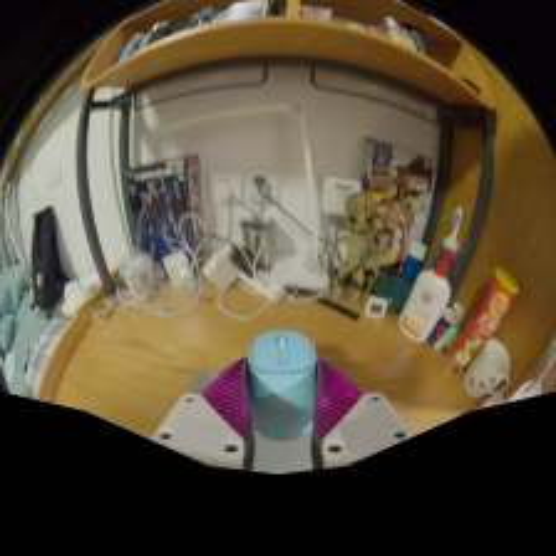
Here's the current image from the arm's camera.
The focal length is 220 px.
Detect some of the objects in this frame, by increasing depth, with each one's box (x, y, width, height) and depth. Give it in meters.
- white pump bottle: [400, 248, 54, 95], 0.321 m
- book: [365, 139, 67, 129], 0.413 m
- book: [127, 156, 77, 107], 0.445 m
- white power adapter: [204, 243, 34, 47], 0.467 m
- blue bottle: [402, 241, 25, 42], 0.467 m
- wooden figurine: [330, 191, 45, 114], 0.473 m
- white power adapter: [164, 251, 27, 37], 0.487 m

